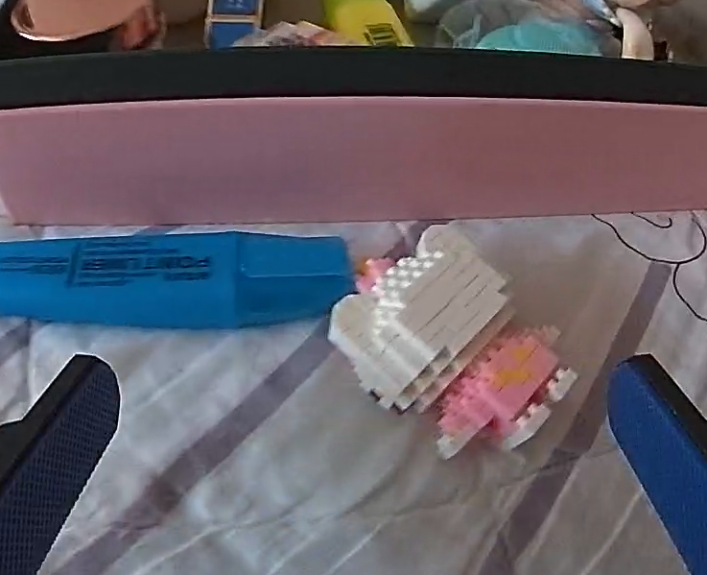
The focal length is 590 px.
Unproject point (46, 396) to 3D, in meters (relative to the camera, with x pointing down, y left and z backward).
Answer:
(0.021, 0.053, -0.092)

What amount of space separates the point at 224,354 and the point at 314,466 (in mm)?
36

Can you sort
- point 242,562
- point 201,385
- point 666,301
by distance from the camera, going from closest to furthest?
point 242,562 < point 201,385 < point 666,301

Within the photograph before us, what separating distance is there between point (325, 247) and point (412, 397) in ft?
0.15

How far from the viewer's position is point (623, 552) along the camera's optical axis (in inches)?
4.71

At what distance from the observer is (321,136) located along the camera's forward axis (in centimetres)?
14.4

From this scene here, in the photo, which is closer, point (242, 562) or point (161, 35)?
point (242, 562)

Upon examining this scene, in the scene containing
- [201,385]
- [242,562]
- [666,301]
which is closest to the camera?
[242,562]

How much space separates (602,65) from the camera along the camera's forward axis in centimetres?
13.4

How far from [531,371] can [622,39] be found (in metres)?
0.13

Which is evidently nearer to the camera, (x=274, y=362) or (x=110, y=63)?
(x=110, y=63)

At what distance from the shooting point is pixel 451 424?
12.8 cm

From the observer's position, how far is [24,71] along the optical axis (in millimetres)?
121

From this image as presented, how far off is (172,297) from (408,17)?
0.15 metres

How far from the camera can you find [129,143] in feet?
0.46

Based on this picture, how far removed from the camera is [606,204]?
0.18 m

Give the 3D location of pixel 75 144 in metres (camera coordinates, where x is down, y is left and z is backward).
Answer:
(-0.035, 0.072, -0.137)

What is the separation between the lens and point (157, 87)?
0.13 meters

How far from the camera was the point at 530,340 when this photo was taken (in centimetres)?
13.1

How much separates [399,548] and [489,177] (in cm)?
10.1

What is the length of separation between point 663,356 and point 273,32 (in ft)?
0.52

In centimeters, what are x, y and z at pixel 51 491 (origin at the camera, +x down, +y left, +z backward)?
(3.5, 4.9, -8.4)

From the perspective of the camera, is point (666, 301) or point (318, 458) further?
point (666, 301)
